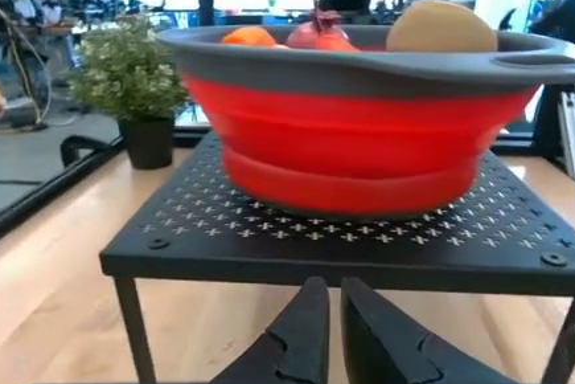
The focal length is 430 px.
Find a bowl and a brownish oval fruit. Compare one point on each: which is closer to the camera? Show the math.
Bowl: pixel (357, 131), depth ≈ 16.2 cm
Brownish oval fruit: pixel (439, 27), depth ≈ 24.0 cm
Compare the depths: 16.2 < 24.0
Answer: bowl
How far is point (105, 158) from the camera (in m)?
0.711
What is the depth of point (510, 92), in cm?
14.8
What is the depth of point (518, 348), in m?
0.329
